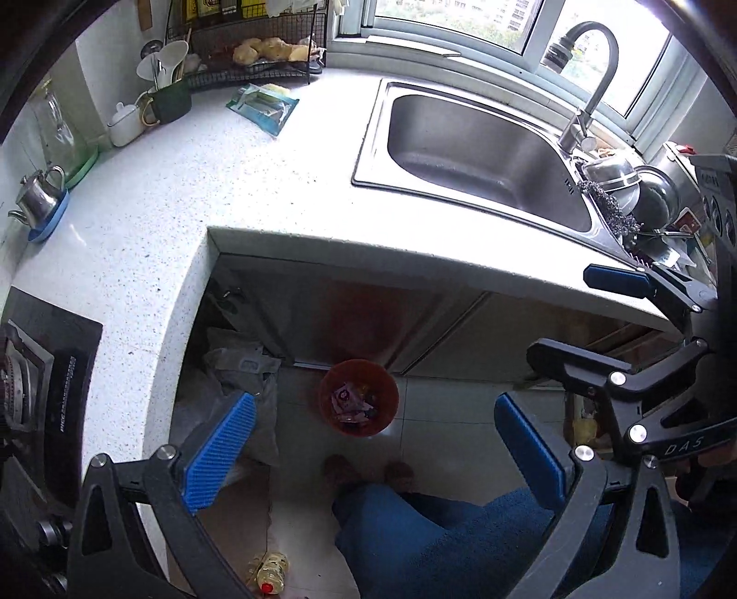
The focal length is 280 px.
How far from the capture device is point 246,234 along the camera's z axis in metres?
0.273

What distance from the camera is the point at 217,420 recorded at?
80mm

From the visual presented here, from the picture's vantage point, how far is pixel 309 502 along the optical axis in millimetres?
778

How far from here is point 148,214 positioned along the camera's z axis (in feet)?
0.864

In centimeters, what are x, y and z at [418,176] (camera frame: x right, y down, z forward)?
(10.2, -30.5, 59.2)

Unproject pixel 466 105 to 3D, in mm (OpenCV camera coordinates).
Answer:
(205, -450, 479)

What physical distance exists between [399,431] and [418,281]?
0.742 meters

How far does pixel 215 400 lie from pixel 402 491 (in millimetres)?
653

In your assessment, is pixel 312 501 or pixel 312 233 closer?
pixel 312 233

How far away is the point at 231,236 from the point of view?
0.276 metres

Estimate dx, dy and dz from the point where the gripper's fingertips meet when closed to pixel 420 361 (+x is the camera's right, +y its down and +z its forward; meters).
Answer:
(0.128, 0.104, 0.616)

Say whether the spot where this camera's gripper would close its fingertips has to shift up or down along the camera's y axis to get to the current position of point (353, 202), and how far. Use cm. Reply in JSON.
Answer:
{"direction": "up", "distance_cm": 15.2}

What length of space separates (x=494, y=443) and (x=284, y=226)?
3.454 feet

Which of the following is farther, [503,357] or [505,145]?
[503,357]

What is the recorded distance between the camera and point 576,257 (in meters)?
0.313

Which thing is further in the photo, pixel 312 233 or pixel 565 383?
pixel 312 233

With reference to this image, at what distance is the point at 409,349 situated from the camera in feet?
2.075

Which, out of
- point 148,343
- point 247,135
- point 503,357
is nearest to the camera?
point 148,343

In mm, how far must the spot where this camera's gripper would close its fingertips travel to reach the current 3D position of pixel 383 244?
176

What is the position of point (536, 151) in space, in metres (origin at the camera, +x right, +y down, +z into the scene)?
(0.383, -0.370, 0.506)

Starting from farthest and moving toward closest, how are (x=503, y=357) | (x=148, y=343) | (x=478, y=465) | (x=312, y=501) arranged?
(x=478, y=465) > (x=312, y=501) > (x=503, y=357) > (x=148, y=343)

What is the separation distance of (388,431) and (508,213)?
2.693ft

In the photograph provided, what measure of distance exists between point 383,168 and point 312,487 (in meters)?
0.938

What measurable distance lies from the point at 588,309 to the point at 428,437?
2.489 feet

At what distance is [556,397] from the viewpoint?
1.037 meters

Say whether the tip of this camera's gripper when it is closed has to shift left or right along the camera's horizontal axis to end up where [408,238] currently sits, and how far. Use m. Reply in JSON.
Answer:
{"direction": "right", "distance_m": 0.036}

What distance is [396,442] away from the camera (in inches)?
35.57
